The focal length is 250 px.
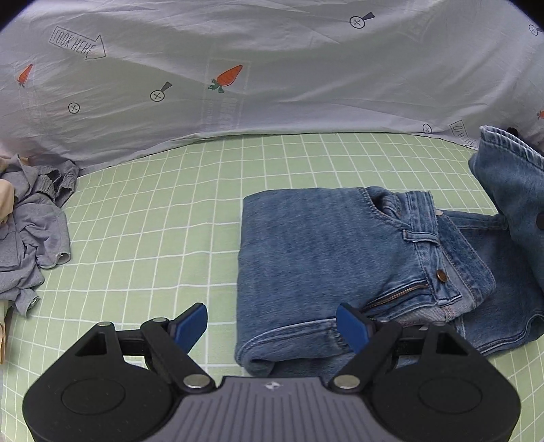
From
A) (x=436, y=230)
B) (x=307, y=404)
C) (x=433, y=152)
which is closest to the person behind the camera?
(x=307, y=404)

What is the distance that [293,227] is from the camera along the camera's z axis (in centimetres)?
27.5

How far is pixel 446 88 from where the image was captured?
0.381 metres

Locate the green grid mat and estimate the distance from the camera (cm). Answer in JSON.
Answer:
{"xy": [170, 217], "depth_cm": 36.3}

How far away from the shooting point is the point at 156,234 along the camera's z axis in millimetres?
346

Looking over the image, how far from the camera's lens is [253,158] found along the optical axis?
43.5 cm

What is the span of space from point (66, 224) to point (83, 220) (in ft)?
0.147

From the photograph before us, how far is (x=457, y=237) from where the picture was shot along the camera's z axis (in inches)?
9.92

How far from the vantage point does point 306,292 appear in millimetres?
217

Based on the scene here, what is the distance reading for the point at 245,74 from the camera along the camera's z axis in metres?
0.398

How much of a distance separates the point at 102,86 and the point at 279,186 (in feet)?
1.328

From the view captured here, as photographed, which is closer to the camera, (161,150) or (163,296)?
(163,296)

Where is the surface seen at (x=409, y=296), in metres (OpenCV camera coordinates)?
(0.135, 0.049, 0.214)

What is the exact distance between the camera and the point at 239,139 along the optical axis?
480mm

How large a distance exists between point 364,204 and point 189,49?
1.286ft

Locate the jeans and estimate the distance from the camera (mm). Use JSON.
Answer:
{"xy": [326, 251], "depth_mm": 247}

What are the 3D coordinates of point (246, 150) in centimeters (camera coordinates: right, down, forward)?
(-4.3, -17.8, 45.2)

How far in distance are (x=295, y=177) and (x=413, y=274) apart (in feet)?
0.792

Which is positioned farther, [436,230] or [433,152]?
[433,152]
